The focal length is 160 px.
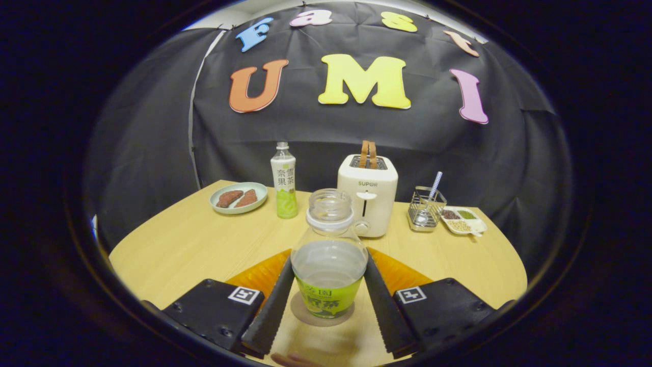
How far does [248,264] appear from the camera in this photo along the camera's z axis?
235mm

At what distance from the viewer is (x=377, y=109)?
1.537ft

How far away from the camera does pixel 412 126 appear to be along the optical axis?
0.461m

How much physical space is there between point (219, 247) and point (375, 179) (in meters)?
0.355

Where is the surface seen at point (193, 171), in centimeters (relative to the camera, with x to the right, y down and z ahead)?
(-77.4, -10.0, 67.8)

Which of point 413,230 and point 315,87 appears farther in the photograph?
point 315,87

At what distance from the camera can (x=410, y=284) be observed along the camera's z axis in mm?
78

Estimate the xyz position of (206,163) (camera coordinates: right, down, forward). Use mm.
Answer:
(-661, -140, 674)

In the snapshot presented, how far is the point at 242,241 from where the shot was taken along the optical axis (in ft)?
0.968

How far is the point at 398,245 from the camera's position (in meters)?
0.319

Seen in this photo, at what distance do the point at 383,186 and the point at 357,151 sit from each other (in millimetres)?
276

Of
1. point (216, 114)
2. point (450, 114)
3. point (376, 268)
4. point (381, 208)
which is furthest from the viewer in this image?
point (216, 114)

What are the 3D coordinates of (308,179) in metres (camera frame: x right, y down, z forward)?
(-0.080, -0.033, 0.605)

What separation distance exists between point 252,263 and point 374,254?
0.228m

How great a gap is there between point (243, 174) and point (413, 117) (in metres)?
0.723

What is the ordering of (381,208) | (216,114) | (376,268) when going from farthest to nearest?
(216,114) > (381,208) > (376,268)

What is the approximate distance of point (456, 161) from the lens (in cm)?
46.6

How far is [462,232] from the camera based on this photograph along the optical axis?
31.8 cm

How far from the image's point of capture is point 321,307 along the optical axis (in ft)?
0.369

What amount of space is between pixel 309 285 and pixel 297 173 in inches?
21.13

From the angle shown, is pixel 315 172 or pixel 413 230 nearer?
pixel 413 230

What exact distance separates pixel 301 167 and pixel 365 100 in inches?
14.18

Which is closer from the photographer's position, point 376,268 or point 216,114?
point 376,268
